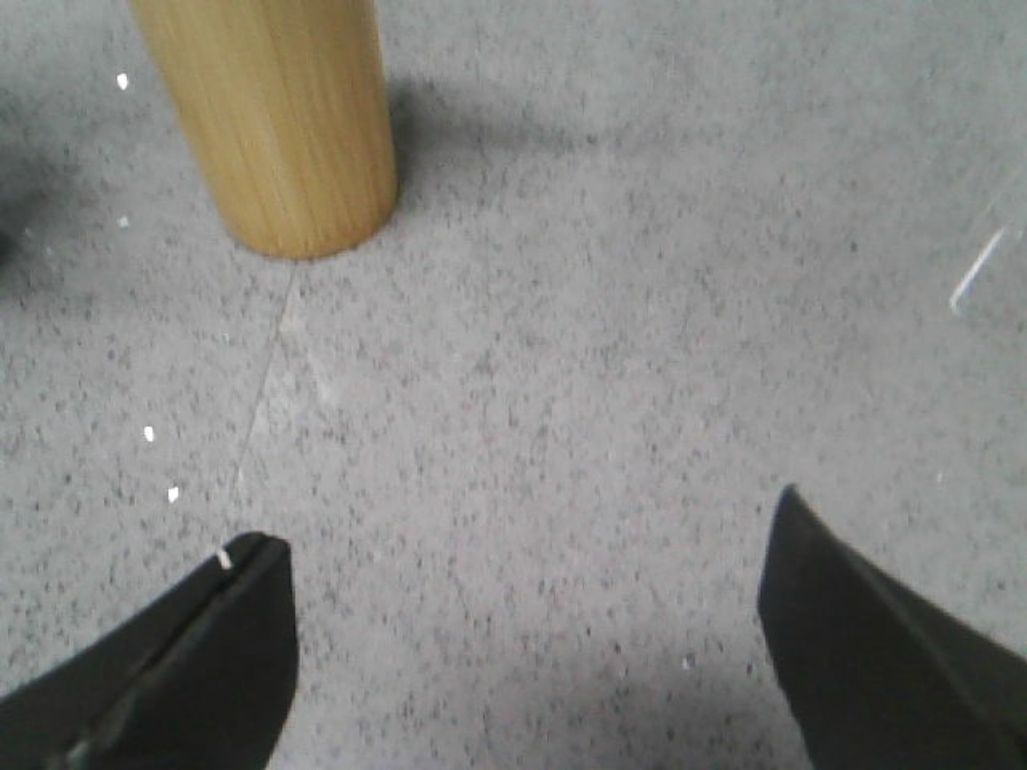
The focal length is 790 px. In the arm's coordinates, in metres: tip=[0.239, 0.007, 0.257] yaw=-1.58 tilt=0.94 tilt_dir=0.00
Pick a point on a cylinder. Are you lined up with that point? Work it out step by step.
Cylinder: at (276, 81)
Where the gripper would land if lowered vertically: (537, 740)
Gap right in the image ≈ -0.079 m
Gap up in the image ≈ 0.186 m
Image right, in the arm's axes = (cos(yaw), sin(yaw)) = (cos(-1.58), sin(-1.58)) = (-0.009, -1.000)
Image up, in the arm's axes = (-sin(yaw), cos(yaw)) = (1.000, -0.009)
Move = gap right × image right + gap up × image up = -0.079 × (-0.009, -1.000) + 0.186 × (1.000, -0.009) = (0.187, 0.077) m
Target = tip + move = (0.239, 0.007) + (0.187, 0.077) = (0.426, 0.084) m
Distance to move = √(0.187² + 0.077²) = 0.202 m
Lined up (within 0.02 m)? 0.202 ≥ 0.02, so no
